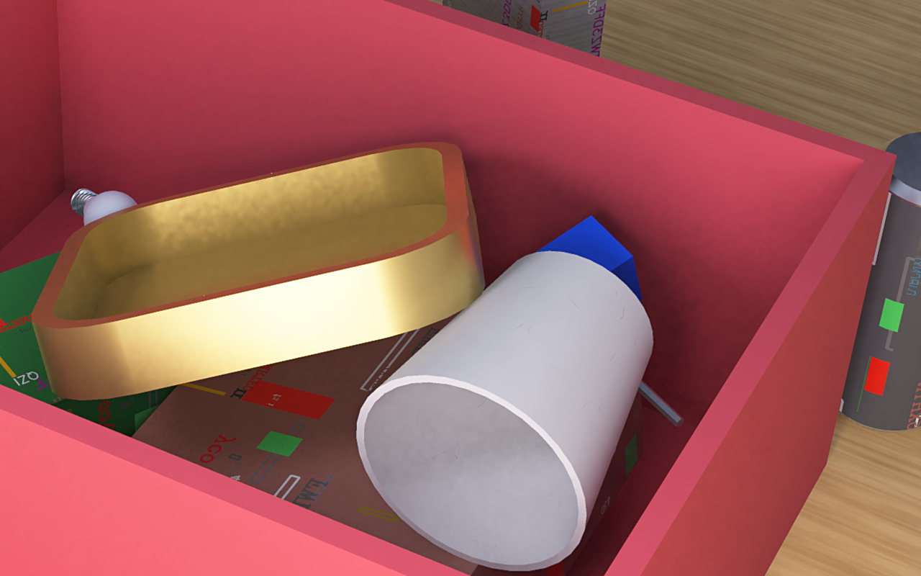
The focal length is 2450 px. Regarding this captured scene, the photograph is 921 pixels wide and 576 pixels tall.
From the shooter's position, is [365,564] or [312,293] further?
[312,293]

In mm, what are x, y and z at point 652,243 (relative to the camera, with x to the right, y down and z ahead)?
(82, -19, 1039)

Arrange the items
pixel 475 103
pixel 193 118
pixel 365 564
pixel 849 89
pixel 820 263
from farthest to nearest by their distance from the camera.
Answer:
pixel 849 89 → pixel 193 118 → pixel 475 103 → pixel 820 263 → pixel 365 564

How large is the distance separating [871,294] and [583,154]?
14.0 cm

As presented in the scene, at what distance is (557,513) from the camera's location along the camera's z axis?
88.8cm

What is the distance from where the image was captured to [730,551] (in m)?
0.927

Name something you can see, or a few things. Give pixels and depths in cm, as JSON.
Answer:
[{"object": "tray", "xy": [256, 250], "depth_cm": 101.7}]

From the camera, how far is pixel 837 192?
0.981 meters

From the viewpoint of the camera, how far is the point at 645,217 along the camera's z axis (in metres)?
1.033

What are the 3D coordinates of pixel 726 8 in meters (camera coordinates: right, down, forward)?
(0.147, -0.155, 1.357)

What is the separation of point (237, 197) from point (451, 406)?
16.9cm

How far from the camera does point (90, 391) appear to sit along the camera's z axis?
87.9 centimetres

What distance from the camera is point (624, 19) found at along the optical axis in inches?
52.81

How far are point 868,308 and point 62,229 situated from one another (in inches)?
15.06

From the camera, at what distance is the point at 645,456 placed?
3.512 ft

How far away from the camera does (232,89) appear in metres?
1.099

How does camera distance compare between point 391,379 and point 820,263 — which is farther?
point 820,263

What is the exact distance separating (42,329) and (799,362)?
0.928 feet
